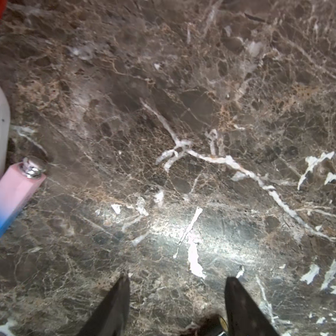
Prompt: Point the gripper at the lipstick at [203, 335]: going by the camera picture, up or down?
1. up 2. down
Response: 2. down

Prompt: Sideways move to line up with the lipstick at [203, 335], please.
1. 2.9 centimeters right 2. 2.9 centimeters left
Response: 1. 2.9 centimeters right

